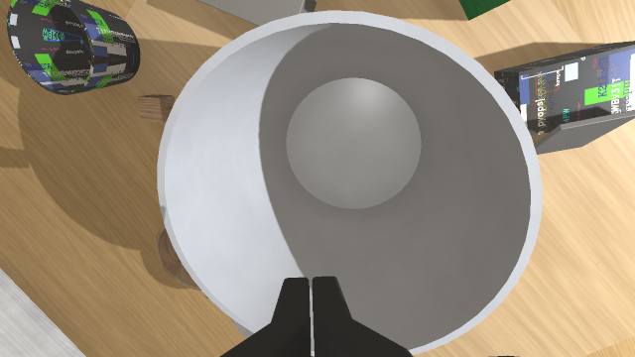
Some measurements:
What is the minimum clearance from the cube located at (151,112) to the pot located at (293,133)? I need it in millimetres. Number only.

117

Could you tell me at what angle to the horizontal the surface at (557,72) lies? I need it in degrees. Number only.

0

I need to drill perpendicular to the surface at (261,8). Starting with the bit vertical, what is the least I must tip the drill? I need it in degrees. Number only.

0

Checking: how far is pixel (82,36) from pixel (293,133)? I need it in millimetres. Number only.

255

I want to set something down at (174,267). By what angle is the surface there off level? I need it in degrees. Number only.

89

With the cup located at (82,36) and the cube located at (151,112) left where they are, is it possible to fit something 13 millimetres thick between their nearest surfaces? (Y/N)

Y

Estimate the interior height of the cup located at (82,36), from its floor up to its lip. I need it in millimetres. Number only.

64

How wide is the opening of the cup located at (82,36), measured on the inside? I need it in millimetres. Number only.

82

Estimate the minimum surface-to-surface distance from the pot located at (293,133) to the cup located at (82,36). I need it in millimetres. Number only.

149

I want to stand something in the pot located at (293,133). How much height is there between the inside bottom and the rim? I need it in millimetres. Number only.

164

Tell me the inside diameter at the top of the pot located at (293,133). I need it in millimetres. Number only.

199

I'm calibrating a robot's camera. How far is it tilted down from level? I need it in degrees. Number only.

67

